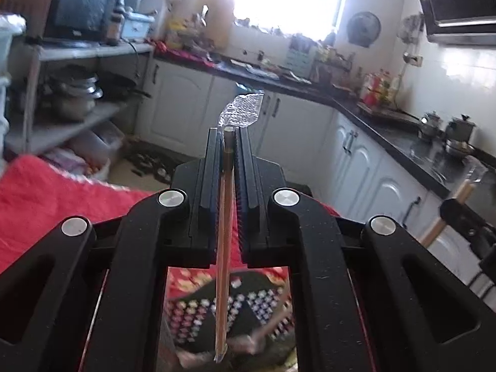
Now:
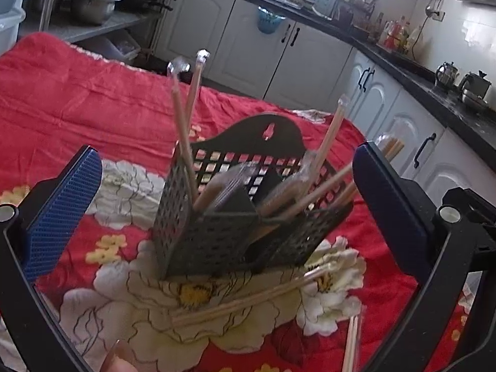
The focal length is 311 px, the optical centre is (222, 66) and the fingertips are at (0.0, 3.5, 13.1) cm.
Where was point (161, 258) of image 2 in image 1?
out of view
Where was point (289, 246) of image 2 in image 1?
[267, 355]
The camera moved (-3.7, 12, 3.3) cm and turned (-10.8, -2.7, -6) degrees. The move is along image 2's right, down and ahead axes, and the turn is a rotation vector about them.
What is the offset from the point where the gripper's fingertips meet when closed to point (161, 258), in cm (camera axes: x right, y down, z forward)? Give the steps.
Match in image 1: out of view, so can't triangulate
Depth by eye: about 24.7 cm
Right of the camera: about -5.8 cm
Down from the camera: about 18.0 cm
Offset = (right, down, depth) - fingertips = (-5.8, 18.0, 24.7) - (0.0, 3.5, 13.1) = (-5.8, 14.5, 11.6) cm
Between the fingers? no
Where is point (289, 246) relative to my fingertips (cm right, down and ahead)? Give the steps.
Match in image 1: (267, 355)
Lens distortion: too large to triangulate
Depth by eye: about 27.6 cm
Right of the camera: about 6.9 cm
Down from the camera: about 18.6 cm
Offset = (right, down, depth) - fingertips = (6.9, 18.6, 27.6) - (0.0, 3.5, 13.1) = (6.9, 15.1, 14.5) cm
Between the fingers? no
